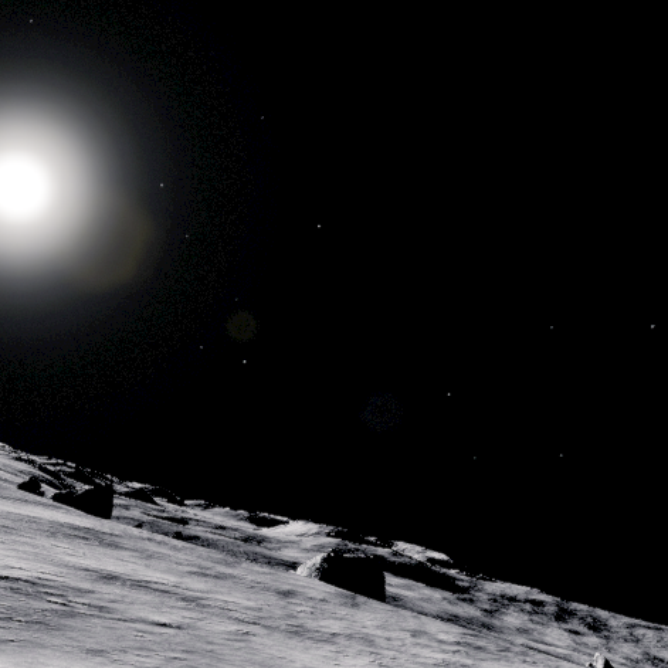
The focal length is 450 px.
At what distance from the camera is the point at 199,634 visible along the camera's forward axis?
1632cm

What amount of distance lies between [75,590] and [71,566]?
271 inches

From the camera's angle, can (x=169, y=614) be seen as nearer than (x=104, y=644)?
No

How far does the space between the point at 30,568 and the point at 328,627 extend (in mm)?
17323

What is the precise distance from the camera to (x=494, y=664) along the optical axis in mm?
29545

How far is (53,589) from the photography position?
16.9m

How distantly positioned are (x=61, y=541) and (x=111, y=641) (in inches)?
1026

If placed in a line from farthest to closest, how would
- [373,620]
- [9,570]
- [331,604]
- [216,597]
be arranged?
[331,604] > [373,620] > [216,597] > [9,570]

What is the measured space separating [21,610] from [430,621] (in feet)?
144

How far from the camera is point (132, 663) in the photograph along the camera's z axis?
36.3 ft

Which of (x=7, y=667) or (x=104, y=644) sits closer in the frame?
(x=7, y=667)

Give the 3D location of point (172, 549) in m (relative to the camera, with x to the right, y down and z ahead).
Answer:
(-18.52, 24.92, 48.55)

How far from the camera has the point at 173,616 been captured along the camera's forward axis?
18.2m

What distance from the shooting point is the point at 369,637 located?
2749 centimetres

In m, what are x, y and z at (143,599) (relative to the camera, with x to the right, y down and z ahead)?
(-9.07, 12.76, 20.01)

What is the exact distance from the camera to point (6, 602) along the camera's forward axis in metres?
13.3

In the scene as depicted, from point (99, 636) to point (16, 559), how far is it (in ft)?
40.8

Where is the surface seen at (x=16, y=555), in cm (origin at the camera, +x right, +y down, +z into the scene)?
(-1698, 1198, 2214)

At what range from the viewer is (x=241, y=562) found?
54892 millimetres

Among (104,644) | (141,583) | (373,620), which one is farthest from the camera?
(373,620)

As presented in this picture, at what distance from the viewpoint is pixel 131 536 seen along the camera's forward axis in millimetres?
49856

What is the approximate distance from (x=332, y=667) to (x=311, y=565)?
53.9 meters
